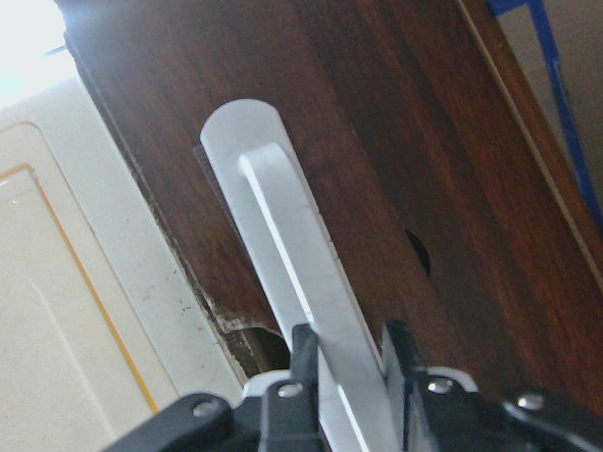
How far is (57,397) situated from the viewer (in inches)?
9.06

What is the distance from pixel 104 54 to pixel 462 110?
17.3 centimetres

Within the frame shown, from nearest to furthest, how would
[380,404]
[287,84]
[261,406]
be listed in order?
[261,406] < [380,404] < [287,84]

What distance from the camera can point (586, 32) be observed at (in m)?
0.206

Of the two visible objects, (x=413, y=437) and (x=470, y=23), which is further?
(x=470, y=23)

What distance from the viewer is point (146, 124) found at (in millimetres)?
191

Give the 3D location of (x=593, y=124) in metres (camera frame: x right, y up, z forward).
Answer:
(0.142, 0.049, 0.226)

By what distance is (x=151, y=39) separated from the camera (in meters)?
0.185

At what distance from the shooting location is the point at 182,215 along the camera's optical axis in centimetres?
19.1

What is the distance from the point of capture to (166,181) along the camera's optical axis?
191 mm

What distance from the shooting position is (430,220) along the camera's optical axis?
0.245m

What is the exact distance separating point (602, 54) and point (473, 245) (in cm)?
10.4

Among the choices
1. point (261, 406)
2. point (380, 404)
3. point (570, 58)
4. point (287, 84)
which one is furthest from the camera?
point (570, 58)

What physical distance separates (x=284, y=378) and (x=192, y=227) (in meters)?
0.092

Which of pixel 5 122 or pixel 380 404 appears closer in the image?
pixel 380 404

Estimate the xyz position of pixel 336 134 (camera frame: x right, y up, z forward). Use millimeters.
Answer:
(14, 36, 188)

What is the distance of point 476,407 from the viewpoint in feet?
0.334

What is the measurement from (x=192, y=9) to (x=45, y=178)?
0.366 ft

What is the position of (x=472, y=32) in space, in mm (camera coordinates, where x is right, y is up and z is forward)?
(91, 103, 251)

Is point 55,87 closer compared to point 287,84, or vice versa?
point 287,84

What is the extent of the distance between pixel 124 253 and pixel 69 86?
8.6cm

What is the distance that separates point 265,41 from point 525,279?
0.177 meters

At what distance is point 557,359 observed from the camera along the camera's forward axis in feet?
0.815
